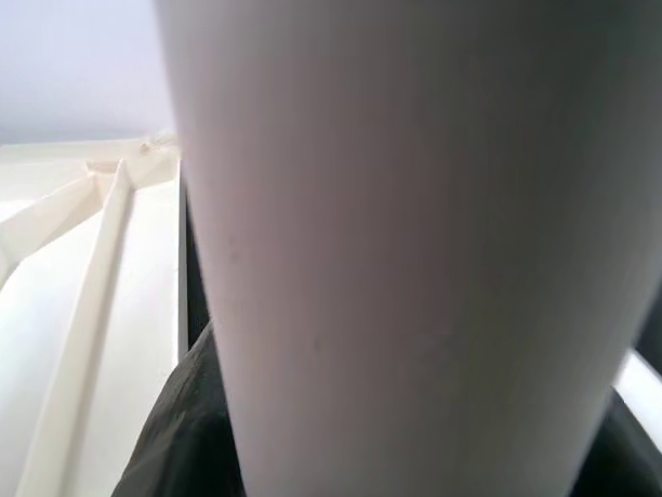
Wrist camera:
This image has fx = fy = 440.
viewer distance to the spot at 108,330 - 240 mm.
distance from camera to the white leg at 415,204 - 46 mm.
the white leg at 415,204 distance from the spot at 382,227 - 4 mm.
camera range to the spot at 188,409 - 63 mm.
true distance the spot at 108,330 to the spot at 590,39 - 255 mm.
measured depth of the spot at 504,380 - 56 mm.
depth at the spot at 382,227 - 47 mm.
